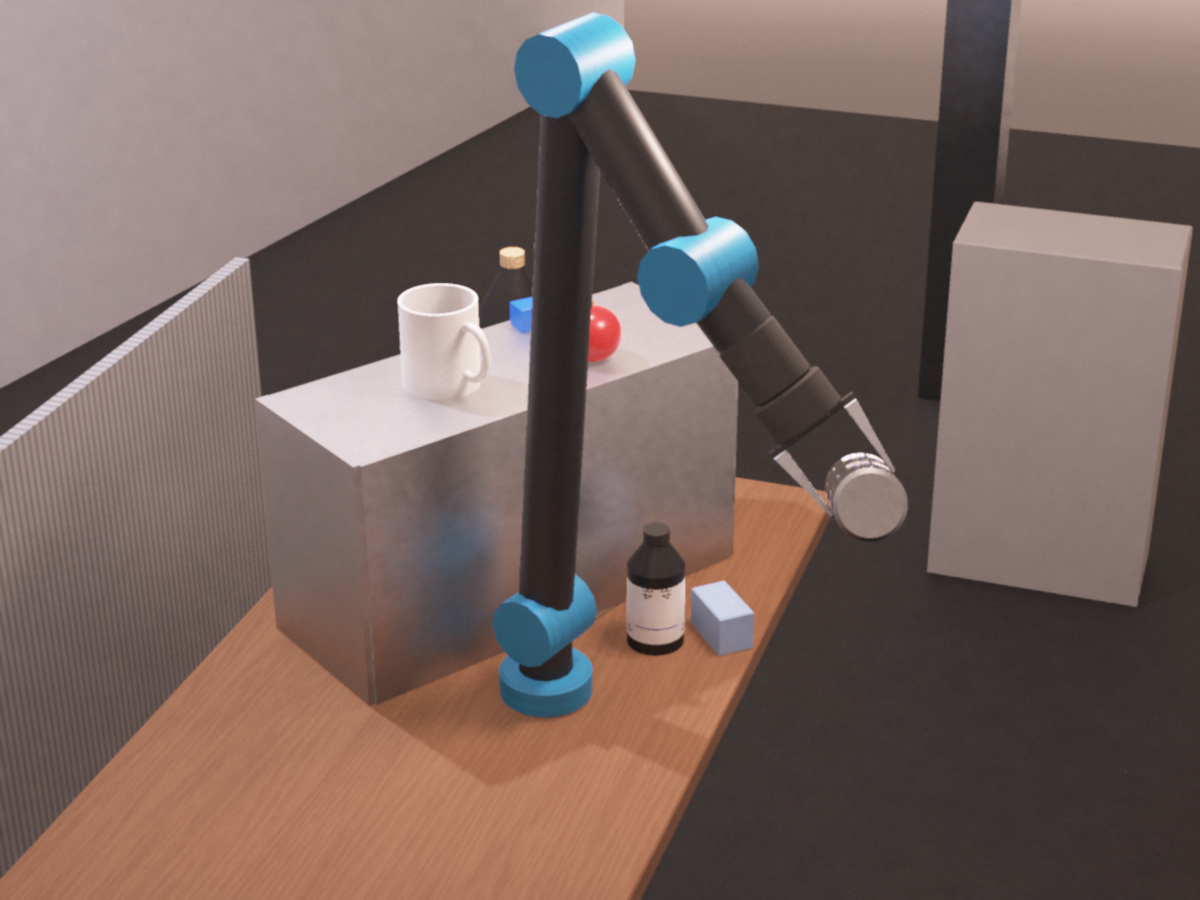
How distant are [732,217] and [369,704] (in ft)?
13.250

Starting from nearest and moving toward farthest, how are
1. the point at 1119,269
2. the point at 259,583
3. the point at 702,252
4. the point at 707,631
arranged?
the point at 702,252, the point at 707,631, the point at 259,583, the point at 1119,269

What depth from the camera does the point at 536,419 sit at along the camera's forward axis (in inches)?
81.03

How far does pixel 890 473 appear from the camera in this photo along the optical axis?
183.1cm

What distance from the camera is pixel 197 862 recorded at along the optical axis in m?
1.997

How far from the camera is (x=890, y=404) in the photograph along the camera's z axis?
16.390ft

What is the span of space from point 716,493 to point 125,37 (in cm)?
325.2

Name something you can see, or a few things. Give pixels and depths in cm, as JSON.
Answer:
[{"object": "mug", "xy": [441, 342], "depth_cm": 219.6}, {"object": "block", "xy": [722, 618], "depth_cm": 229.2}]

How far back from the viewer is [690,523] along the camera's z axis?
7.985 ft

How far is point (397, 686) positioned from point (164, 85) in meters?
3.479

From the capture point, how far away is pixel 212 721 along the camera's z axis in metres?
2.205

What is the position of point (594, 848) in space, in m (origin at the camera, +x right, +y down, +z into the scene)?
(-0.005, 0.387, 2.013)

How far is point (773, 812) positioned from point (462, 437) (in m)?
1.624

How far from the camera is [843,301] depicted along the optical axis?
5.547m

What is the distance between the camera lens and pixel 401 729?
7.187ft

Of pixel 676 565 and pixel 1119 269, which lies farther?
pixel 1119 269

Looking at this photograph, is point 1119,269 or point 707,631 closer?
point 707,631

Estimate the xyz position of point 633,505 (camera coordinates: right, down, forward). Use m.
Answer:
(0.038, 0.063, 2.362)
